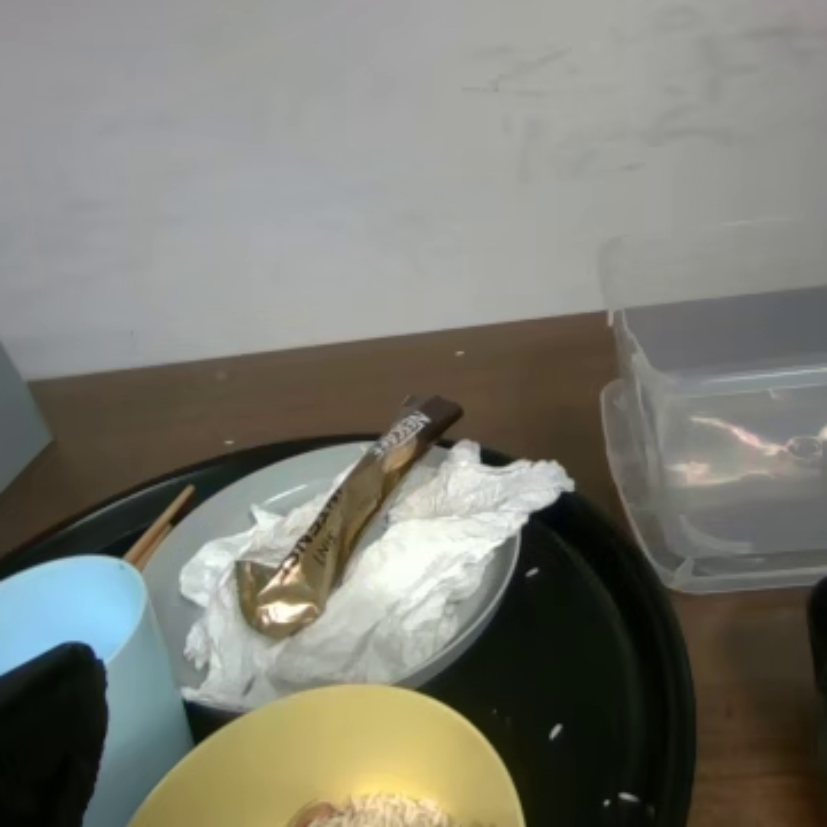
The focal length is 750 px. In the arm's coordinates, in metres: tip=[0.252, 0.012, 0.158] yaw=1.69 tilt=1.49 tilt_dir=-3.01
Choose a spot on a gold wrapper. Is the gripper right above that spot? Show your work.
Gold wrapper: pixel (338, 527)
Where the gripper would land: below the picture
Error right in the picture ≈ -0.074 m
Error up in the picture ≈ 0.201 m
Picture right, in the arm's axes = (cos(yaw), sin(yaw)) = (cos(1.69), sin(1.69)) = (-0.119, 0.993)
Picture up, in the arm's axes = (-sin(yaw), cos(yaw)) = (-0.993, -0.119)
Move = error right · picture right + error up · picture up = -0.074 · (-0.119, 0.993) + 0.201 · (-0.993, -0.119) = (-0.191, -0.097) m
New position = tip + move = (0.252, 0.012) + (-0.191, -0.097) = (0.061, -0.085) m
Distance to move = √((-0.191)² + (-0.097)²) = 0.214 m
Lined up (within 0.02 m)? 0.214 ≥ 0.02, so no
